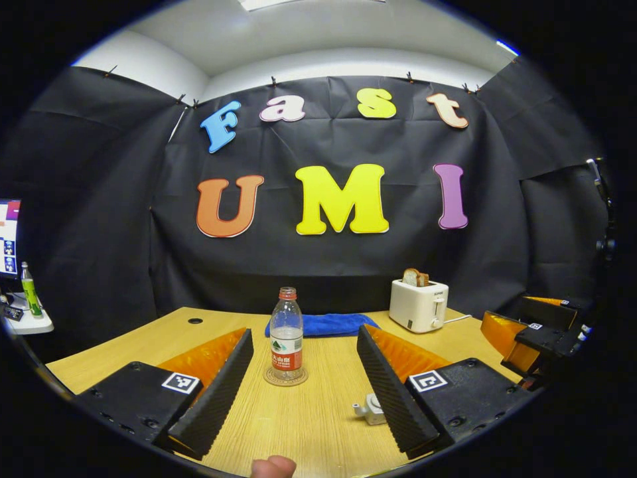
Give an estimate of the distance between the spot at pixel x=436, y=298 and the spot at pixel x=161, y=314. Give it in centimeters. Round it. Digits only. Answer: 108
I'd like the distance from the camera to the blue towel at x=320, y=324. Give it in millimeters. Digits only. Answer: 573
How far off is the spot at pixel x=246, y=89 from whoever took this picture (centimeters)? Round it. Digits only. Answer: 90
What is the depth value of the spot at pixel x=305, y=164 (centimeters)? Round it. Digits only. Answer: 81
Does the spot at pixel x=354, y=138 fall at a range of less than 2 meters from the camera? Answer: Yes.
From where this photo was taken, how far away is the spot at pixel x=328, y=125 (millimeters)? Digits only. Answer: 827
